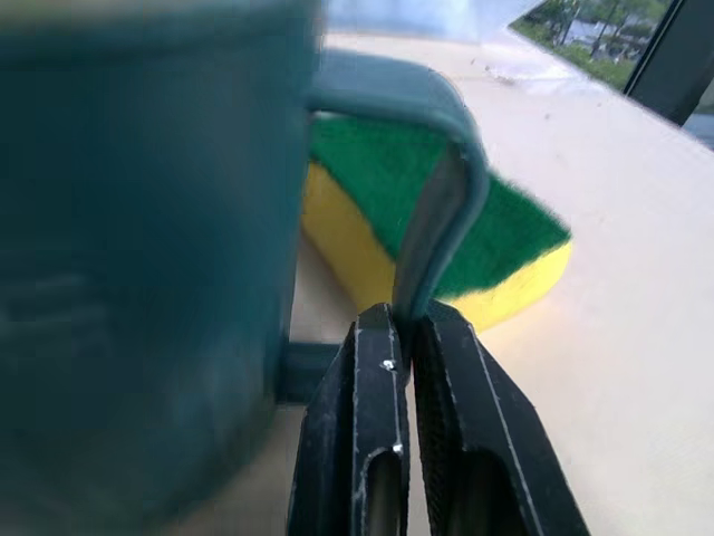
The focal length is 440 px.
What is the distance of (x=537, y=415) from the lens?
0.208ft

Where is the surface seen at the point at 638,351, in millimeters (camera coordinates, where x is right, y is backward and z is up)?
(104, -158, -30)

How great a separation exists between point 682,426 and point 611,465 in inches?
1.30

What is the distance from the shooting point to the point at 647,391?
144 mm

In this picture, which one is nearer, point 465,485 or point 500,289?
point 465,485

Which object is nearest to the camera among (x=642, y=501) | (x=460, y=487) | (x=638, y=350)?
(x=460, y=487)

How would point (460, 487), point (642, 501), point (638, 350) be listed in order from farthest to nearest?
1. point (638, 350)
2. point (642, 501)
3. point (460, 487)

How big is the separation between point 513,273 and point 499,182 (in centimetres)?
4.8

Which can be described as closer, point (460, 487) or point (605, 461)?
point (460, 487)

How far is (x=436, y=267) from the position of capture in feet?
0.243

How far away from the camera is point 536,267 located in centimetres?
13.9

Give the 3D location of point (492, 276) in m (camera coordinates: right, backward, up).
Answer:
(0.042, -0.131, -0.003)

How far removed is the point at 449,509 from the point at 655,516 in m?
0.087

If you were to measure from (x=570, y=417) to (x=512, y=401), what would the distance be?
0.084 meters

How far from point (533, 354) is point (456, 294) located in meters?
0.049

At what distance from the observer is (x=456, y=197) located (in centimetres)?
6.7

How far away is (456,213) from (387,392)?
2.9 cm

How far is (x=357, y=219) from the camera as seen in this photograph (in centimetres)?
13.8

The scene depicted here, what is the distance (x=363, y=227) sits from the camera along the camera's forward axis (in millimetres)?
135

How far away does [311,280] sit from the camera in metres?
0.160

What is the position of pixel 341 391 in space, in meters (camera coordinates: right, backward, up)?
(-0.001, -0.066, -0.019)

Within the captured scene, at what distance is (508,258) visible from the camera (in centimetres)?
13.7

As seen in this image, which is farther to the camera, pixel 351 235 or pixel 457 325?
pixel 351 235
